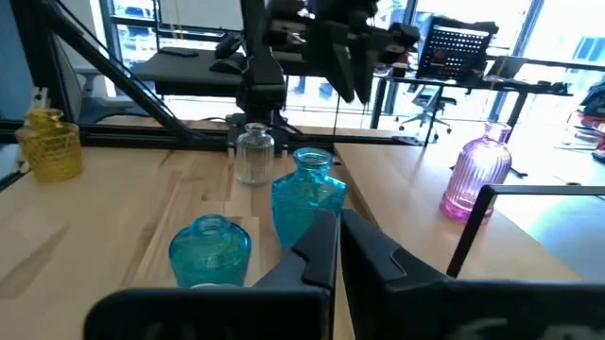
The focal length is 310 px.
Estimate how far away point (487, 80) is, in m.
2.38
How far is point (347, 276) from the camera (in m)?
0.09
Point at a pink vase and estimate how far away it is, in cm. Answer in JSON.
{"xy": [482, 168], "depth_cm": 37.4}
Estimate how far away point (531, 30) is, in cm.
357.9
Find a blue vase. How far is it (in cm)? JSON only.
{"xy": [211, 246], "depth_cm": 26.2}
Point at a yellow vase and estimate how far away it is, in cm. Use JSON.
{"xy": [47, 136], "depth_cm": 44.4}
